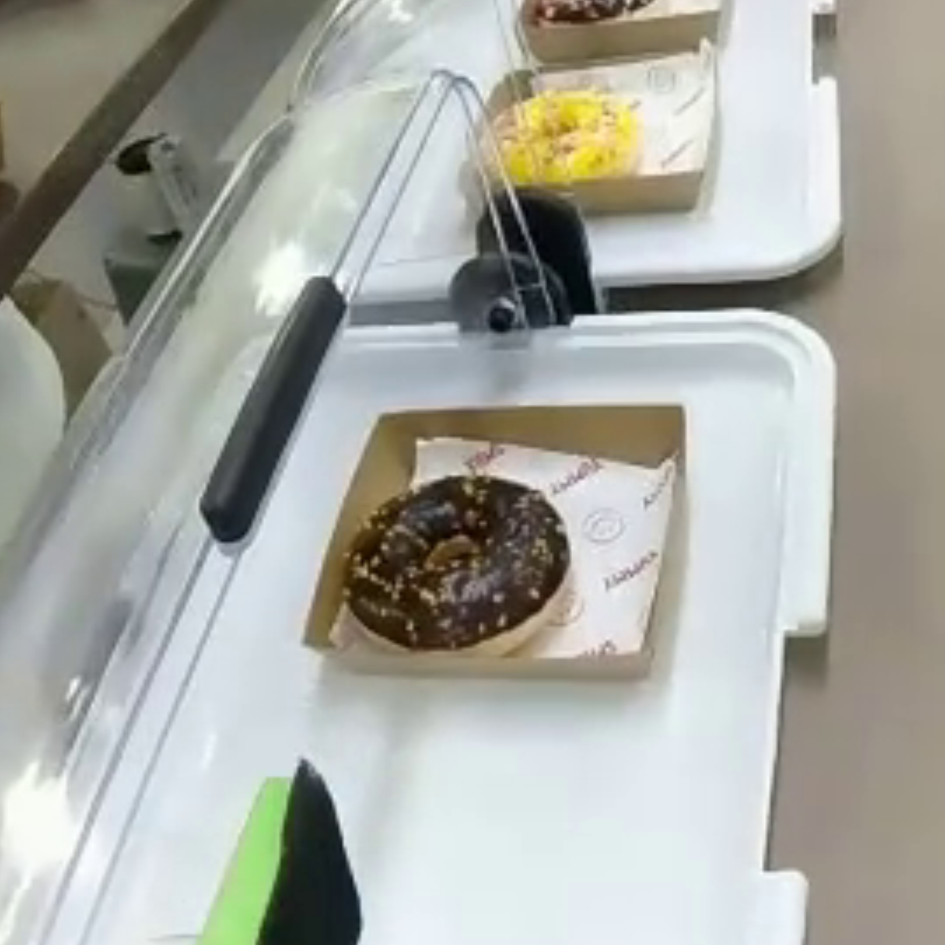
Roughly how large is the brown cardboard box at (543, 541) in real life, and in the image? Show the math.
True span ≈ 14.7 cm
Endpoints: (329, 536), (679, 545)
Apparent span = √((679 − 329)² + (545 − 536)²) = 350 px
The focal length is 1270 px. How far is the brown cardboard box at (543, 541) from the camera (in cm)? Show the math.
Depth = focal length × true span ÷ apparent span = 1270 × 14.7 ÷ 350 = 53.3 cm
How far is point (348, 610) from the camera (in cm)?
50.3
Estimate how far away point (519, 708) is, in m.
0.484
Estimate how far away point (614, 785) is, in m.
0.450
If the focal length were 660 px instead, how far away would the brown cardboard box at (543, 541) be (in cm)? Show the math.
Depth = focal length × true span ÷ apparent span = 660 × 14.7 ÷ 350 = 27.7 cm
